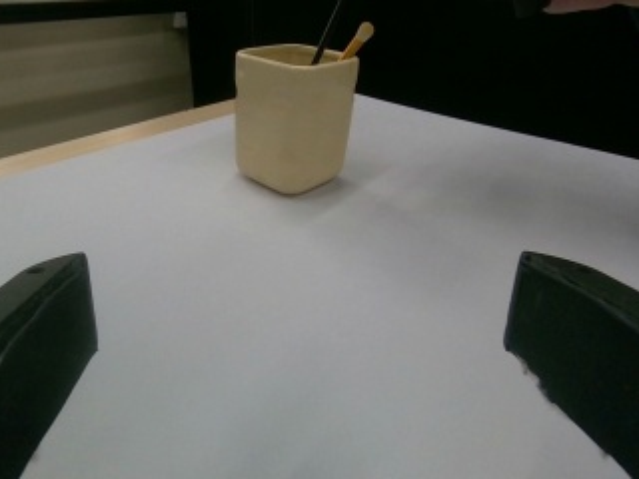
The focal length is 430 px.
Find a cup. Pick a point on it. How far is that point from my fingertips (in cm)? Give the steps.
Where the fingertips would meet: pixel (293, 268), depth ≈ 11.4 cm
Cup: pixel (294, 98), depth ≈ 33.1 cm
Ahead = object depth − fingertip depth = 33.1 − 11.4 = 21.7 cm
Right of the fingertips ≈ 2.0 cm
Down from the fingertips ≈ -11.6 cm
Distance = √(ahead² + right² + down²) = √(21.7² + 2.0² + (-11.6)²) = 24.7 cm
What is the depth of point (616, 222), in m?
0.36
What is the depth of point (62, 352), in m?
0.08
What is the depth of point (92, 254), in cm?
30.1
